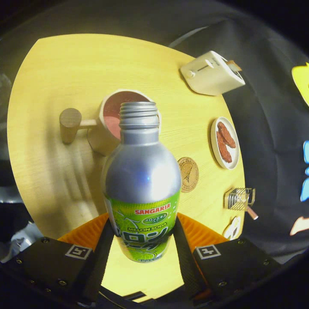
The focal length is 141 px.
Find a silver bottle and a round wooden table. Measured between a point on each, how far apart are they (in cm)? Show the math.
Silver bottle: pixel (140, 176), depth: about 8.4 cm
Round wooden table: pixel (67, 77), depth: about 22.4 cm
Gap in the image plane: about 27.7 cm
Depth gap = 22.4 - 8.4 = 14.0 cm
Distance = sqrt(gap in the image plane^2 + depth gap^2) = sqrt(27.7^2 + 14.0^2) = 31.0 cm
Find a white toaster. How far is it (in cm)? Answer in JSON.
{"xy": [212, 73], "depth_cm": 31.2}
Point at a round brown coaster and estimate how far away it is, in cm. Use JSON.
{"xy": [188, 174], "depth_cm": 33.7}
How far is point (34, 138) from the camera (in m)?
0.19
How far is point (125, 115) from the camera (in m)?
0.09
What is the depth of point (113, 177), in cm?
8.8
